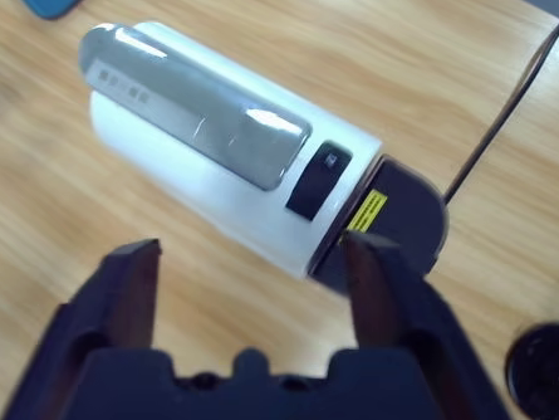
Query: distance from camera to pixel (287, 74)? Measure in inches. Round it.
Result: Approximately 20in
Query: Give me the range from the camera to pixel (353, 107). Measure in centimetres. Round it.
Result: Approximately 49cm
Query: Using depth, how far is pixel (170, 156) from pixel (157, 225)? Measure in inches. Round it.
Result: Approximately 9in
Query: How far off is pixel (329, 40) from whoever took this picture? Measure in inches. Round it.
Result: Approximately 20in
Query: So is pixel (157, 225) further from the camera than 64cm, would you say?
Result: No
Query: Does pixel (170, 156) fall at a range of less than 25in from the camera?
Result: Yes
